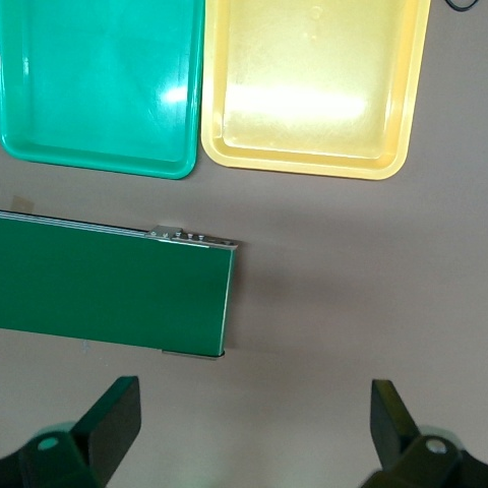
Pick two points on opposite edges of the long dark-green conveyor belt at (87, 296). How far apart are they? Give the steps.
Actual size ~ 15.2 cm
Opposite edges: (82, 337), (97, 224)
Size in pixels = sqrt((97 - 82)**2 + (337 - 224)**2) = 114 px
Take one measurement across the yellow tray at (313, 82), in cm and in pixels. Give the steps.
Actual size ~ 26.3 cm
Opposite edges: (204, 81), (417, 90)
Size in pixels = sqrt((417 - 204)**2 + (90 - 81)**2) = 213 px
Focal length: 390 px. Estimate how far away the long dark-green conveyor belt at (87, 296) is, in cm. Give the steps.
Depth = focal length * actual size / size in pixels = 390 * 15.2 / 114 = 52.0 cm
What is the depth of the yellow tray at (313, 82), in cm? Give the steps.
Depth = focal length * actual size / size in pixels = 390 * 26.3 / 213 = 48.2 cm
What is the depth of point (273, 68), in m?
0.50
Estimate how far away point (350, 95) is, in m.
0.51
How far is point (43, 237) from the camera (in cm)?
48.5
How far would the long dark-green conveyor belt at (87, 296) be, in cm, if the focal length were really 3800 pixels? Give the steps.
Depth = focal length * actual size / size in pixels = 3800 * 15.2 / 114 = 506.7 cm
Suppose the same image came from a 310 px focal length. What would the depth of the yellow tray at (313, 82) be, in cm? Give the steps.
Depth = focal length * actual size / size in pixels = 310 * 26.3 / 213 = 38.3 cm
